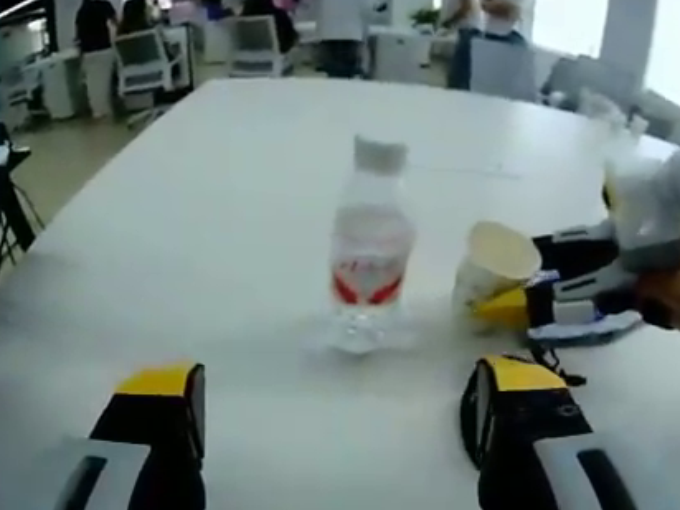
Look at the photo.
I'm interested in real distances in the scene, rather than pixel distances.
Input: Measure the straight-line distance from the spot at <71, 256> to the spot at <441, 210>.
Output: approx. 0.483 m
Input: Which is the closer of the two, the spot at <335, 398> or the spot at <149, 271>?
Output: the spot at <335, 398>
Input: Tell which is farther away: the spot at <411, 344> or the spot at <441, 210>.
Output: the spot at <441, 210>
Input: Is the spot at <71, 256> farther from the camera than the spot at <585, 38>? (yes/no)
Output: no
